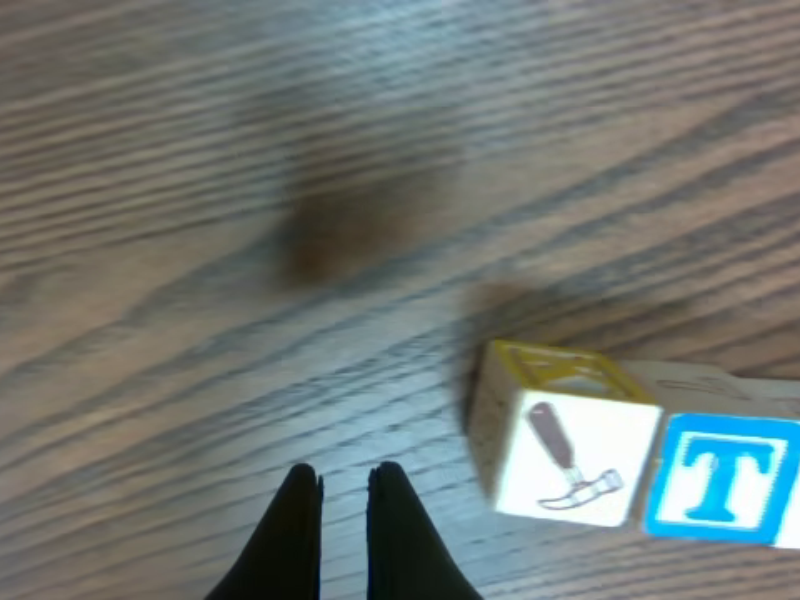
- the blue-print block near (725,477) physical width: 3 centimeters
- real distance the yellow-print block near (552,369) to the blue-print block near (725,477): 4 centimeters
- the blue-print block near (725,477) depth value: 11 centimeters
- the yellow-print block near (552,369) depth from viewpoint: 12 centimeters
